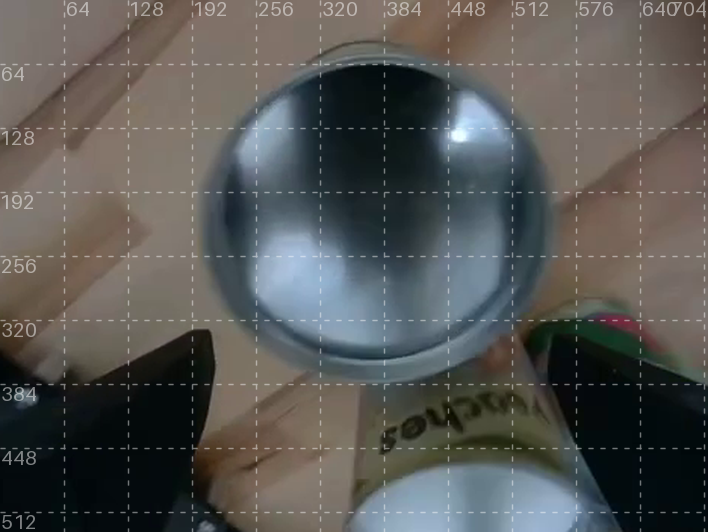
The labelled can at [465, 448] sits 0.13 m from the camera.
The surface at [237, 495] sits 0.26 m from the camera.
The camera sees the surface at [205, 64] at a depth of 0.17 m.
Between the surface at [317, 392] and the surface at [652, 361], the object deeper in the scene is the surface at [317, 392].
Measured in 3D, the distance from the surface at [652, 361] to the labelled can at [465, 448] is 0.10 m.
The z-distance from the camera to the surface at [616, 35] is 0.17 m.
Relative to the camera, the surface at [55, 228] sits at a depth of 0.19 m.
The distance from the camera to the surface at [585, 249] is 0.20 m.
